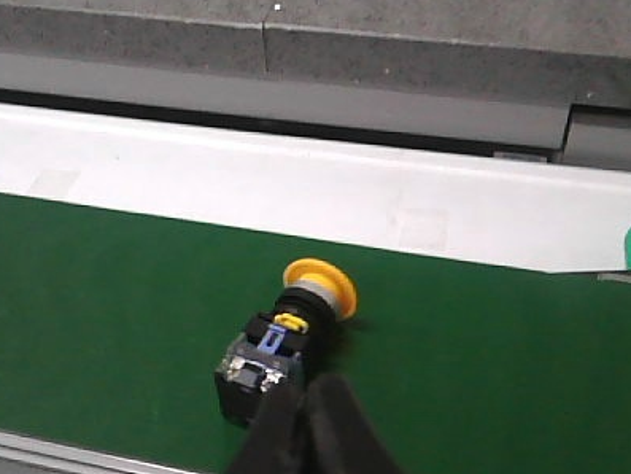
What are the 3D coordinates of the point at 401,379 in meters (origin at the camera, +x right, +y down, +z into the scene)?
(0.039, 0.064, 0.356)

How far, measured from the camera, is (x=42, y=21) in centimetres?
59.9

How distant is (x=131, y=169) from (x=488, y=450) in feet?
1.215

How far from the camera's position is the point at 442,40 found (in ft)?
1.780

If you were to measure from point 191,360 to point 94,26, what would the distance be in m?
0.331

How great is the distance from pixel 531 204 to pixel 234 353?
0.300 m

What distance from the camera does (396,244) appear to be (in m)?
0.530

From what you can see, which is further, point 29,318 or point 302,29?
point 302,29

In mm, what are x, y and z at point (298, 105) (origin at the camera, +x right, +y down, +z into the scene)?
(-14, -103, 610)

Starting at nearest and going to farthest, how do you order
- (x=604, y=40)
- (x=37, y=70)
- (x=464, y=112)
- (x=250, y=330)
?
(x=250, y=330) → (x=604, y=40) → (x=464, y=112) → (x=37, y=70)

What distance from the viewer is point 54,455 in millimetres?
347

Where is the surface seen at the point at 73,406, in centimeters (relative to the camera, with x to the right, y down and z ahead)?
(-10.8, 7.5, 35.0)

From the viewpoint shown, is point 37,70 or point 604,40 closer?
point 604,40

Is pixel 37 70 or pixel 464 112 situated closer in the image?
pixel 464 112

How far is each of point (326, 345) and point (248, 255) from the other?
0.078 m

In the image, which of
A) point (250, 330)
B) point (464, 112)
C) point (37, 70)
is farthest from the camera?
point (37, 70)

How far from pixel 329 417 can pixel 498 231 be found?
0.457 m

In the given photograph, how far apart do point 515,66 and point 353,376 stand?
285 mm

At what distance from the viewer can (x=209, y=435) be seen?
337mm

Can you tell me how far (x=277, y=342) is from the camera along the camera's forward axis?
0.337 metres

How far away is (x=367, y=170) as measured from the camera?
590 mm

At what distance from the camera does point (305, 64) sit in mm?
577

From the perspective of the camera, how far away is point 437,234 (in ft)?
1.758
